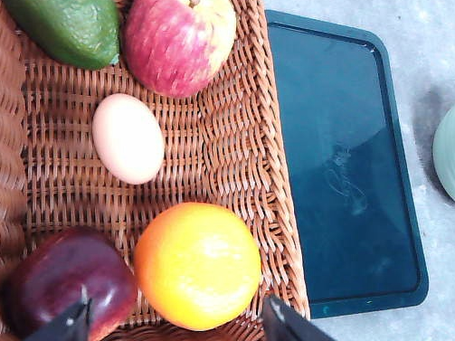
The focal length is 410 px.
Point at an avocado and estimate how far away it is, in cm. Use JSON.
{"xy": [66, 24], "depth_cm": 24.5}
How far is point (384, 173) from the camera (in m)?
0.40
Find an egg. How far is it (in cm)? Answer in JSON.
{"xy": [127, 137], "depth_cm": 25.1}
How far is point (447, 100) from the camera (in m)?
0.46
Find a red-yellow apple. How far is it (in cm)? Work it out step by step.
Location: (179, 40)
Edges: (122, 46), (232, 46)
Size in pixels = 232 - 122 = 110 px
Physical size ≈ 7.2 cm
Distance = focal length · physical size / size in pixels = 410 · 7.2 / 110 = 26.8 cm
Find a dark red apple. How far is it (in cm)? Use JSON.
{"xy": [71, 279], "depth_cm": 20.2}
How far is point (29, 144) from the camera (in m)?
0.27
